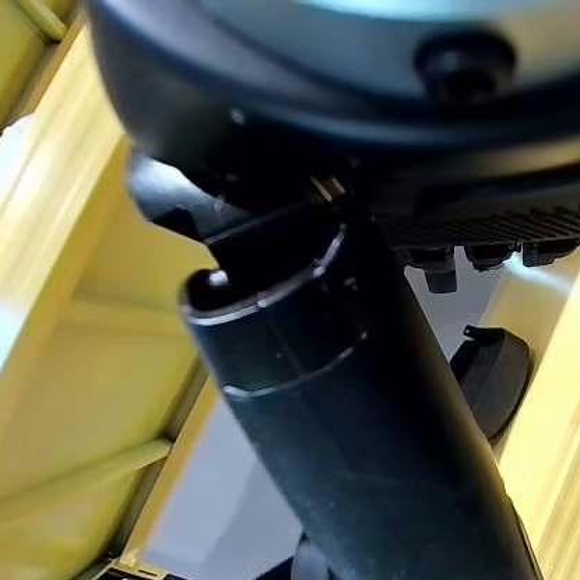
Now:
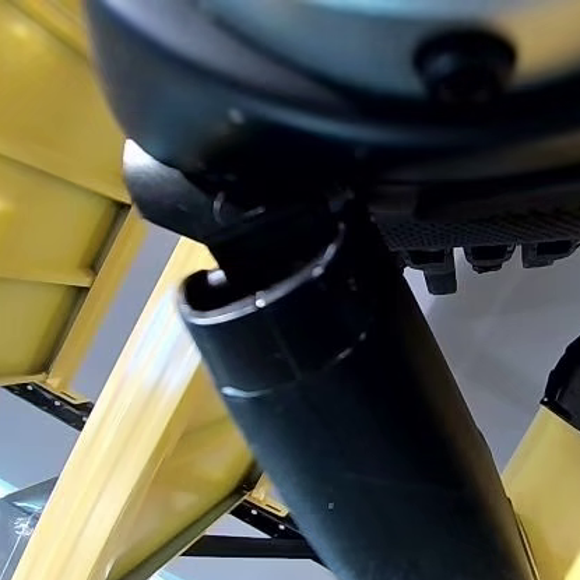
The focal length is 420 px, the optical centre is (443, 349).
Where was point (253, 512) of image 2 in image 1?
out of view
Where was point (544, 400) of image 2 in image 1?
hidden
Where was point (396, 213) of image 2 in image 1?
on the gripper
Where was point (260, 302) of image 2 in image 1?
on the gripper
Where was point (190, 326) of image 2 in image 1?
on the gripper
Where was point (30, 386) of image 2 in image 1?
out of view
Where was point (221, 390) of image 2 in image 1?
on the gripper
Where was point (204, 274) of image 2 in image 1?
on the gripper
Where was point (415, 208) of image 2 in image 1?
on the gripper
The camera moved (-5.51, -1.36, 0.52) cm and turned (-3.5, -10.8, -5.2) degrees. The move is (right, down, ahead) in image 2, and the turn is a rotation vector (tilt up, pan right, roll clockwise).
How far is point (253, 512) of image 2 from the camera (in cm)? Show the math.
In image 1: out of view, so can't triangulate
Depth by eye ≈ 71.5 cm
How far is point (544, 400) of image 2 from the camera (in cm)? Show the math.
In image 1: hidden, so can't triangulate
Depth by eye ≈ 57.6 cm
